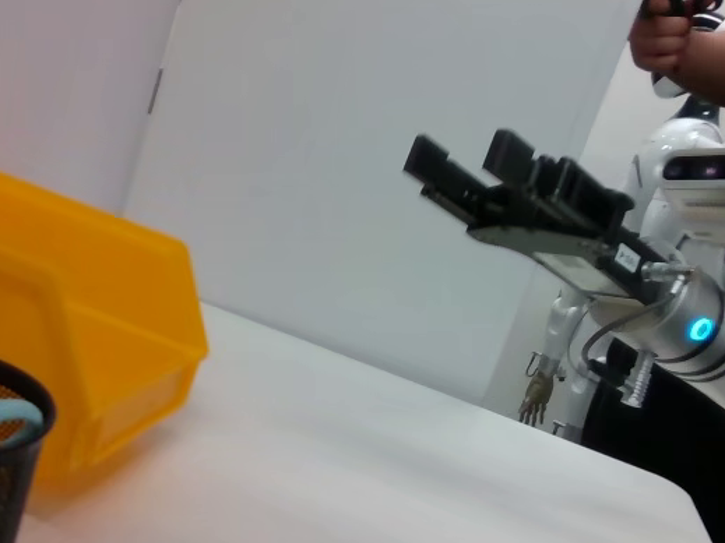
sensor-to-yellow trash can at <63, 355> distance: 40 centimeters
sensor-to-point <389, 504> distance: 54 centimeters
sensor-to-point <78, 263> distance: 53 centimeters
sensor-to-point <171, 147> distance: 84 centimeters
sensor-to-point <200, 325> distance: 53 centimeters
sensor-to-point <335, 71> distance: 80 centimeters
